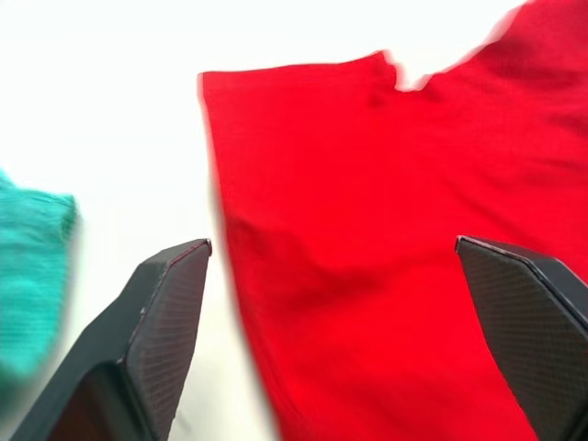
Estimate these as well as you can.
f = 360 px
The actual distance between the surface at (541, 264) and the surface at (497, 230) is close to 121 millimetres.
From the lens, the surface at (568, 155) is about 203 millimetres away.
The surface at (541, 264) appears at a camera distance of 70 millimetres.
